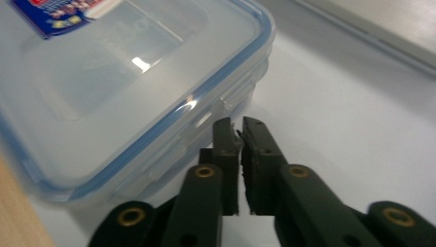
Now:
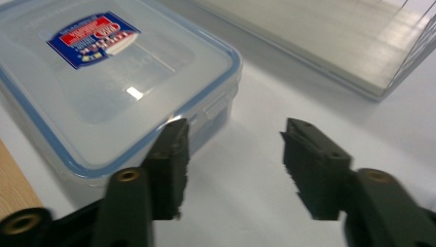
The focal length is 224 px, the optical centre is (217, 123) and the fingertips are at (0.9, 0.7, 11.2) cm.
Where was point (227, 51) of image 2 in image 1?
[254, 13]
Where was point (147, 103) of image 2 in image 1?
[145, 87]
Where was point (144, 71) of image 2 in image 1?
[140, 42]
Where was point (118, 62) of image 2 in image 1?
[103, 29]
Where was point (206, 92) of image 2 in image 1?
[225, 72]
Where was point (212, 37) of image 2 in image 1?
out of view
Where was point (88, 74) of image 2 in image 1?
[63, 47]
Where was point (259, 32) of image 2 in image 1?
out of view
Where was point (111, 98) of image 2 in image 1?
[95, 81]
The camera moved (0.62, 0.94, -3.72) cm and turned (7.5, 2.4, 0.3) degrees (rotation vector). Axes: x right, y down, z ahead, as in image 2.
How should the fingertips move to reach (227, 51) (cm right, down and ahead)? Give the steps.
In image 1: (254, 13)
Lens distortion: small
Without the rotation = (254, 13) rotated by (-7.5, -2.4, -0.3) degrees = (242, 48)
Shift in x = 242 − 227 = 15 px
Pixels from centre = 242 − 217 = 25 px
Depth = (focal length × move right − pixels from centre × move ahead) ÷ shift = (224 × 0.62 − 25 × (-3.72)) ÷ 15 = (138.88 − (-93)) ÷ 15 = 231.88 ÷ 15 = 15.5 cm
Right of the camera = (x − centre x) × depth ÷ focal length = (227 − 217) × 15.5 ÷ 224 = 0.7 cm
Down from the camera = (y − centre y) × depth ÷ focal length = (51 − 123) × 15.5 ÷ 224 = -5.0 cm
Offset = (right, down, depth) − fingertips = (0.7, -5.0, 15.5) − (0.9, 0.7, 11.2) = (-0.2, -5.7, 4.3) cm
Is that point where the fingertips would close? no
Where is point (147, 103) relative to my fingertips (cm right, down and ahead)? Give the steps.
In image 1: (145, 87)
Lens distortion: small
Without the rotation = (145, 87) rotated by (-7.5, -2.4, -0.3) degrees = (135, 117)
Shift in y = 117 − 103 = 14 px
Pixels from centre = 117 − 123 = -6 px
Depth = (focal length × move down − pixels from centre × move ahead) ÷ shift = (224 × 0.94 − (-6) × (-3.72)) ÷ 14 = (210.56 − 22.32) ÷ 14 = 188.24 ÷ 14 = 13.4 cm
Right of the camera = (x − centre x) × depth ÷ focal length = (147 − 217) × 13.4 ÷ 224 = -4.2 cm
Down from the camera = (y − centre y) × depth ÷ focal length = (103 − 123) × 13.4 ÷ 224 = -1.2 cm
Offset = (right, down, depth) − fingertips = (-4.2, -1.2, 13.4) − (0.9, 0.7, 11.2) = (-5.1, -1.9, 2.2) cm
Is that point where the fingertips would close? no
